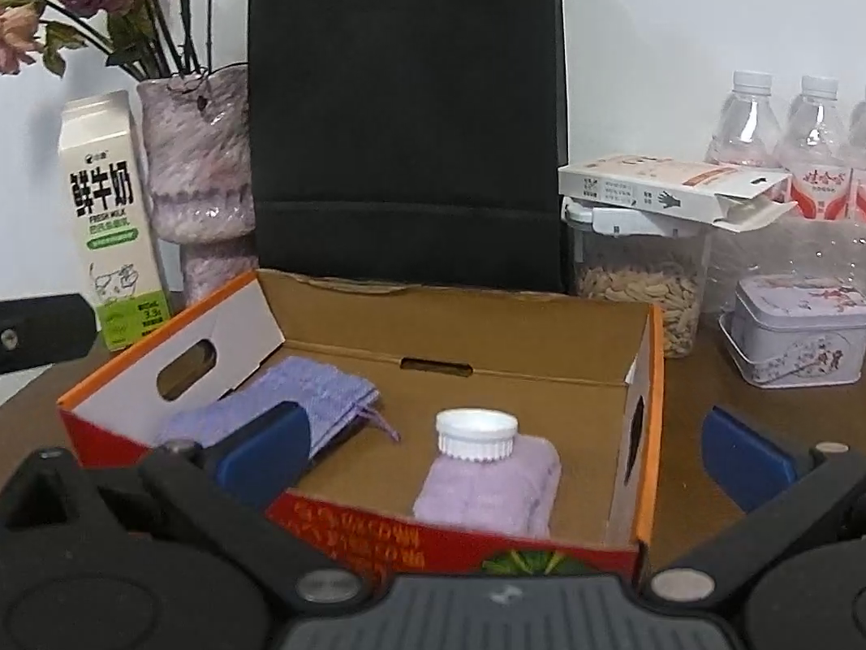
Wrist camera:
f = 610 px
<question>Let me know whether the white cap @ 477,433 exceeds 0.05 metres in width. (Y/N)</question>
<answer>N</answer>
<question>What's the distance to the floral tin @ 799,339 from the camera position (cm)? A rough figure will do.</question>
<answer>40 centimetres</answer>
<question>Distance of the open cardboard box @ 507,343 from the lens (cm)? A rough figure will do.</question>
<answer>44 centimetres</answer>
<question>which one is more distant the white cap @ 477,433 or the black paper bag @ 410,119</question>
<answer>the black paper bag</answer>
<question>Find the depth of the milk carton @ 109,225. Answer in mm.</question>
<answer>452 millimetres</answer>
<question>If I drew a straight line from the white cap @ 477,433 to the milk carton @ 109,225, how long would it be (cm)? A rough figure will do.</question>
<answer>40 centimetres</answer>
